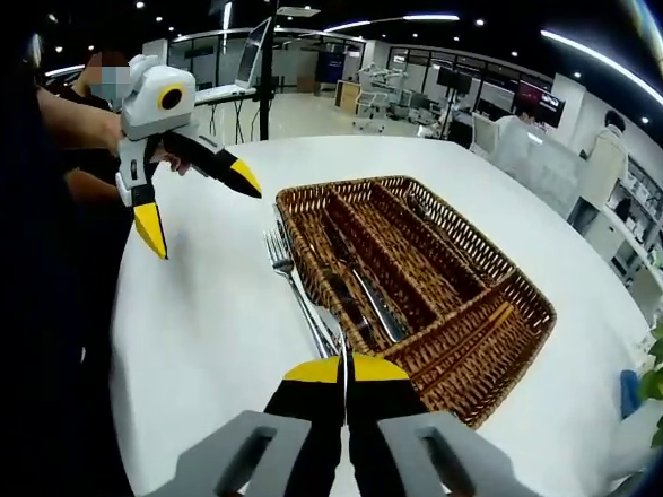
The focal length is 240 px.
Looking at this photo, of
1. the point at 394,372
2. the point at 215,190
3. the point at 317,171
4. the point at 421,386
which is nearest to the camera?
the point at 394,372

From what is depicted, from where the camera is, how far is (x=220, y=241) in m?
0.311

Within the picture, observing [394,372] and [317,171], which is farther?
[317,171]

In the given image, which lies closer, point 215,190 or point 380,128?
point 215,190

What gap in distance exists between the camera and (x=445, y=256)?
279 mm

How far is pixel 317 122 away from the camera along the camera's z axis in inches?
138.81

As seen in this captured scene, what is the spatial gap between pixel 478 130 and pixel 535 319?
215.5 cm

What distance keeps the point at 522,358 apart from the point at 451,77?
4248 millimetres

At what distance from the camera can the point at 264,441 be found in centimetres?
4.9

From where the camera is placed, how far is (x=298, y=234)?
0.259m

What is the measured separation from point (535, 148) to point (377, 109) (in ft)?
12.352

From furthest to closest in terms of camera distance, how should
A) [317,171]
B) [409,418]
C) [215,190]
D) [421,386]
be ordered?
[317,171] > [215,190] > [421,386] > [409,418]

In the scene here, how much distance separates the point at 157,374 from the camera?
16.4cm

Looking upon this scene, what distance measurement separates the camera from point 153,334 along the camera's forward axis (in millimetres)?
194

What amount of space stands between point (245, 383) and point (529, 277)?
1.480ft

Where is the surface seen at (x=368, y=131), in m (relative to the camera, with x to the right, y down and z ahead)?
(0.564, -1.823, 3.367)

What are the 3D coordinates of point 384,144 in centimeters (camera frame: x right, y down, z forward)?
(17.0, -34.1, 71.1)

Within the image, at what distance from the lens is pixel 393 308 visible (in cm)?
24.9

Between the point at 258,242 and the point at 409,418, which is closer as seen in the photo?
the point at 409,418

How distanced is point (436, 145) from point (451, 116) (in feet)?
12.198

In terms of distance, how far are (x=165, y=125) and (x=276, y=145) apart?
1.545 ft

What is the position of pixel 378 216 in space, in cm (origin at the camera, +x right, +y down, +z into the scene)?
(7.7, -5.3, 38.1)

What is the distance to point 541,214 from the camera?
52.9 centimetres
